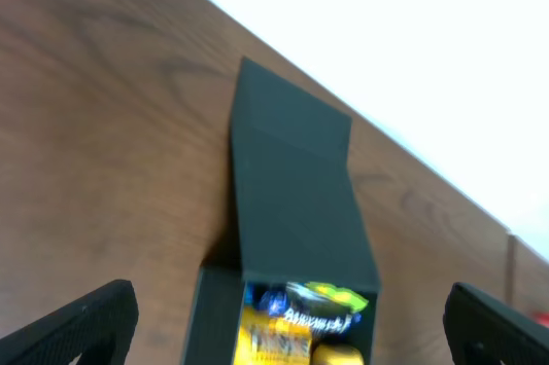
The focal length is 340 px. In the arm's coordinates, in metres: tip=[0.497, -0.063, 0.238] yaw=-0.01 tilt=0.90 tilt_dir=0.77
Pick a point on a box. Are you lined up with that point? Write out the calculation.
Box: pixel (293, 241)
Going straight down, the gripper lands at: (88, 246)
Offset right in the image ≈ 0.169 m
Offset up in the image ≈ 0.005 m
Image right, in the arm's axes = (cos(yaw), sin(yaw)) = (cos(-0.01), sin(-0.01)) = (1.000, -0.010)
Image up, in the arm's axes = (-sin(yaw), cos(yaw)) = (0.010, 1.000)
Move = offset right × image right + offset up × image up = 0.169 × (1.000, -0.010) + 0.005 × (0.010, 1.000) = (0.169, 0.003) m
Goal = tip + move = (0.497, -0.063) + (0.169, 0.003) = (0.666, -0.060) m
Distance to move = √(0.169² + 0.003²) = 0.169 m
Lined up (within 0.02 m)? 0.169 ≥ 0.02, so no
